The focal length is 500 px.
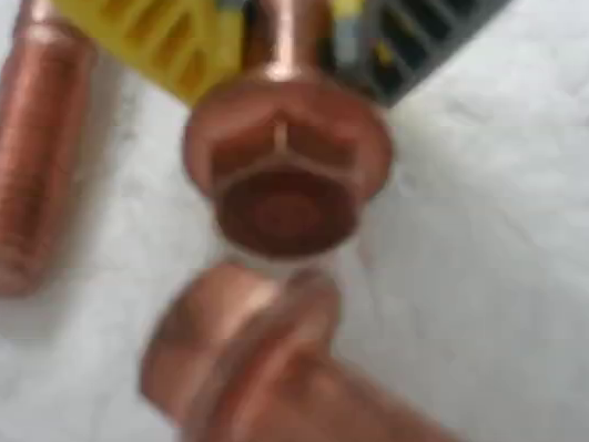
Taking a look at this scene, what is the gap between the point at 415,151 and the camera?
11.2 cm

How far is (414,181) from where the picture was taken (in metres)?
0.115

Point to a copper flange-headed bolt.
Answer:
[286,172]

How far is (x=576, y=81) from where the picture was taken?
0.355 ft

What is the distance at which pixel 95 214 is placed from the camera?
112 millimetres

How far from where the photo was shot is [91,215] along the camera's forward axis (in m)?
0.112
